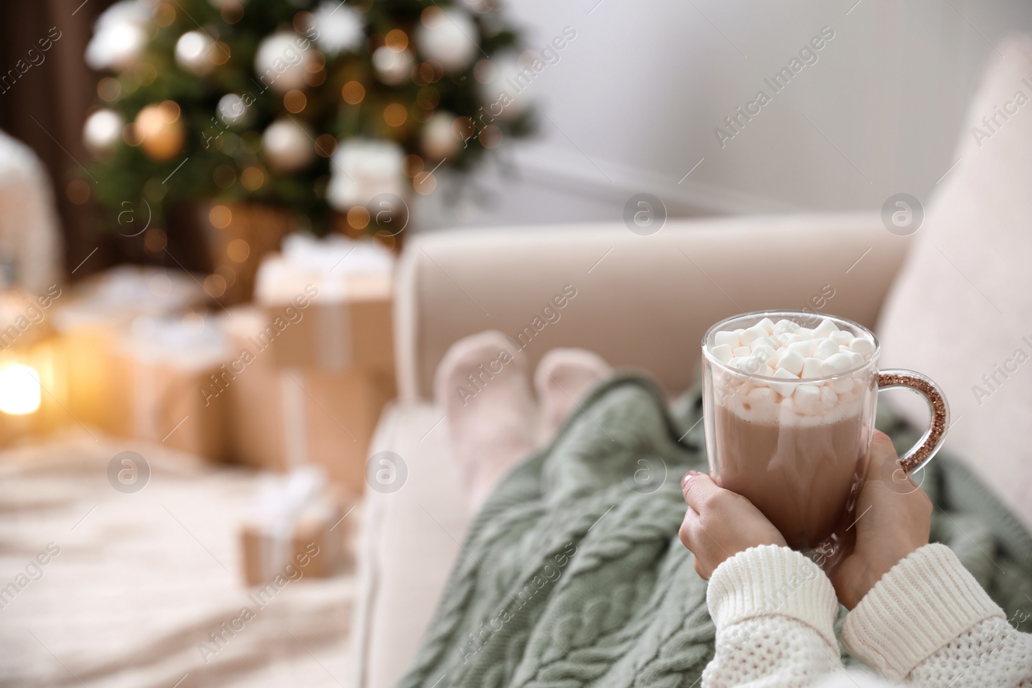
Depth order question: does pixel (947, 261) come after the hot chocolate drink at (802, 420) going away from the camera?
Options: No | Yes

Yes

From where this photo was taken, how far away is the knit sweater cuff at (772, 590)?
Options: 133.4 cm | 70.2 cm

70.2 cm

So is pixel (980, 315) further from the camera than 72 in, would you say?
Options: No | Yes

No

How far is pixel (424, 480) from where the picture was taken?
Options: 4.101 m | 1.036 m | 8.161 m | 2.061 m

1.036 m

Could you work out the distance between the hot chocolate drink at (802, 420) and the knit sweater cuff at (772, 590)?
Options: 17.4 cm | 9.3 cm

9.3 cm

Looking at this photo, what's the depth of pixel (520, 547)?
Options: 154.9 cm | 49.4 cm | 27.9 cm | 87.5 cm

87.5 cm

